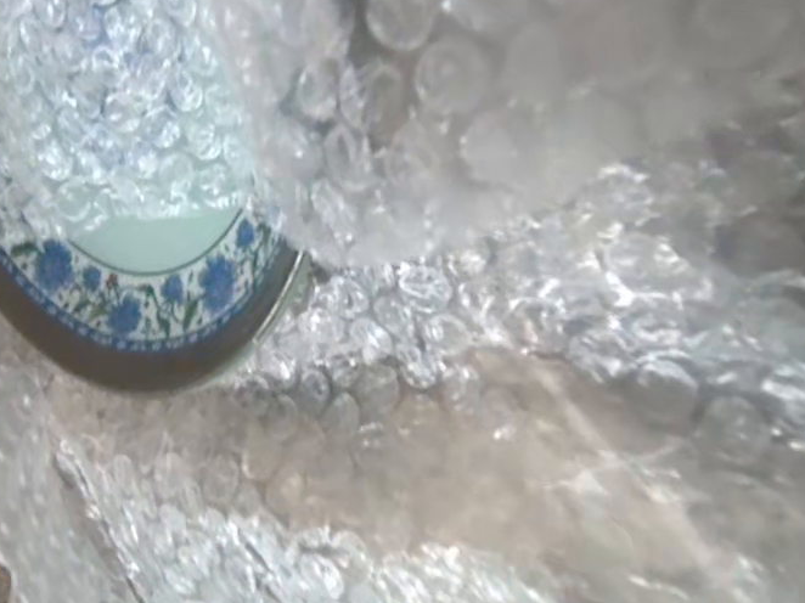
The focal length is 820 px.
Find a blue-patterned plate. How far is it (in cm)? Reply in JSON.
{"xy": [142, 300], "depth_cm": 20.1}
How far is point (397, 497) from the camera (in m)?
0.172
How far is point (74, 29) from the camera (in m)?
0.200
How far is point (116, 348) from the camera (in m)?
0.202
